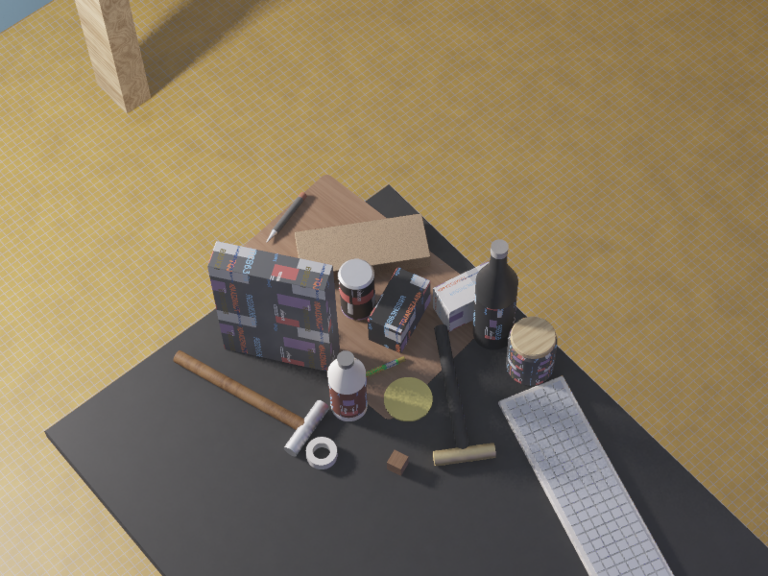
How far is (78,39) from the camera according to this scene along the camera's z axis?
15.129 ft

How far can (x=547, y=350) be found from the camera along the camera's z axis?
2.99m

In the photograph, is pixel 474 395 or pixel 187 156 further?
pixel 187 156

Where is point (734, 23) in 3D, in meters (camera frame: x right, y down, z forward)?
(0.961, -0.724, 4.598)

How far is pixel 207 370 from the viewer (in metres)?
3.09

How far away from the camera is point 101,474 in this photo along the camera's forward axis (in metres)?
3.01

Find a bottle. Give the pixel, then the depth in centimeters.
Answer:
[495, 300], 296.7 centimeters

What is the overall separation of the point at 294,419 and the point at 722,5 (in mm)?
2189

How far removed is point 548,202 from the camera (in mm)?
4310

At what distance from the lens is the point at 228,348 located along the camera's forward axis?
10.259 ft

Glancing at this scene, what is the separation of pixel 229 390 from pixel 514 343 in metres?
0.53

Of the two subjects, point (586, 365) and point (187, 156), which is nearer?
point (586, 365)

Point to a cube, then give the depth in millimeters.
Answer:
(397,463), 2980 millimeters

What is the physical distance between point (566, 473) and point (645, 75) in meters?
1.82

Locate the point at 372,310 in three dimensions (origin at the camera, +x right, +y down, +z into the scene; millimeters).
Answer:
(-20, 41, 3082)

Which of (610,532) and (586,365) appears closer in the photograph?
(610,532)

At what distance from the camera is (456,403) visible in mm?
3041

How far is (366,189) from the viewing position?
14.239ft

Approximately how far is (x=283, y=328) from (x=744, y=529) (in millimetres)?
885
